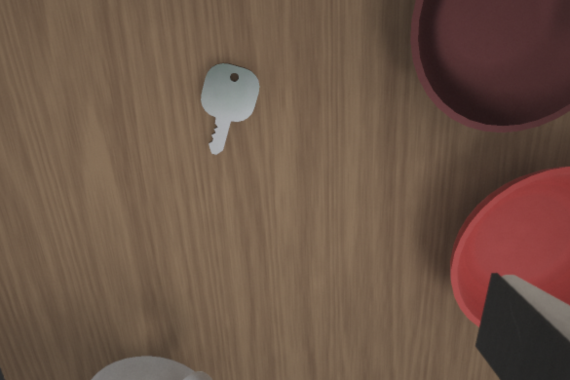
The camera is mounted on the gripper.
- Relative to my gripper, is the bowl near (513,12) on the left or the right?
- Right
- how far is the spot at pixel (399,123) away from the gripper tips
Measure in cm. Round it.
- 15 cm
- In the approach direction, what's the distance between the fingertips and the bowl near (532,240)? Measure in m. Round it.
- 0.12 m
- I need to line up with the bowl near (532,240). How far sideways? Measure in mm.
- Right by 157 mm
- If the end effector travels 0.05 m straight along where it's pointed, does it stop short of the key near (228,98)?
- Yep
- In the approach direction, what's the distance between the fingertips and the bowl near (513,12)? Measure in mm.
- 118 mm
